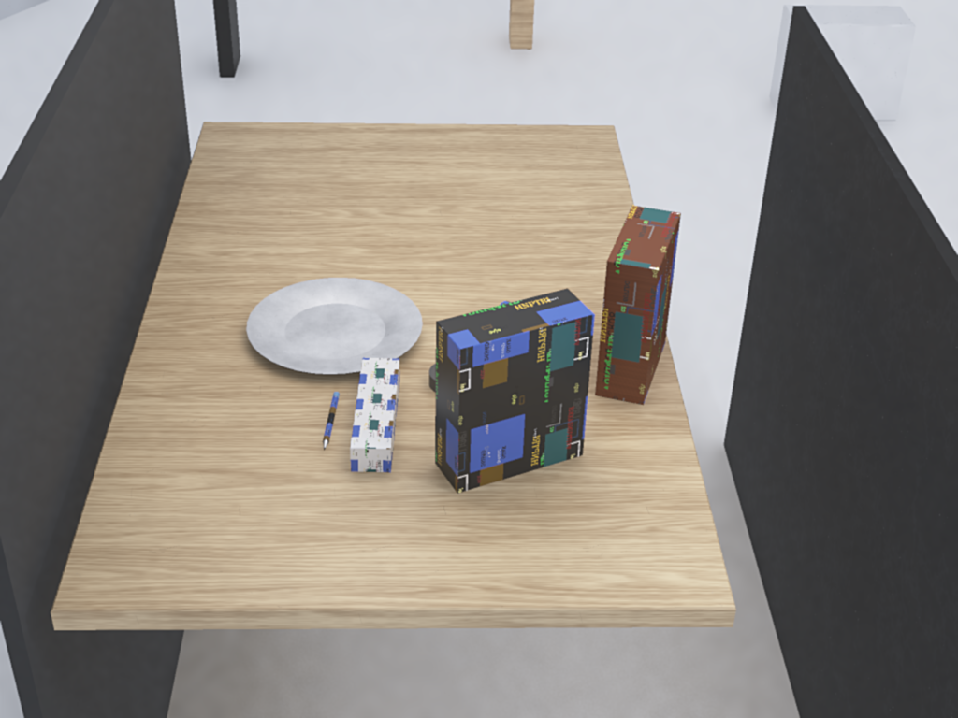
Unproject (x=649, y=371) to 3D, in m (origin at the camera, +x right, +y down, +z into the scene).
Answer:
(0.213, 0.016, 1.730)

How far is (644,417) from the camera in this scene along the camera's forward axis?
1.714 metres

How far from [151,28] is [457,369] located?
90.0cm

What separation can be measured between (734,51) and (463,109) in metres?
1.015

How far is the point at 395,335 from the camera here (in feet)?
6.016

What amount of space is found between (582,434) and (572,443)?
16 mm

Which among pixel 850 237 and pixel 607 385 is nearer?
pixel 607 385

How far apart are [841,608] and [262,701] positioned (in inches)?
36.59

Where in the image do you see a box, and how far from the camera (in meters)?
(375, 415), 1.644 meters

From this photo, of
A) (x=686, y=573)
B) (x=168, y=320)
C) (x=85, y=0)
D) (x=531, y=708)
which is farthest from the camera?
(x=85, y=0)

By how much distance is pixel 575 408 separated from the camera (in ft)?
5.249

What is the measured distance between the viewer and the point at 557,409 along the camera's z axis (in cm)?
158.7

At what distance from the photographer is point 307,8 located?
4770mm

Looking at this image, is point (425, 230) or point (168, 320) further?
point (425, 230)

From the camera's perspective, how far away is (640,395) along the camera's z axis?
1.728 metres

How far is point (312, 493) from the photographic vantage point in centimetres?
158.2

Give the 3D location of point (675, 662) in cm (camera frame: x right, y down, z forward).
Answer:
(33.3, 51.3, 233.8)

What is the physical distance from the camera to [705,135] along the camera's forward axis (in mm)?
4023
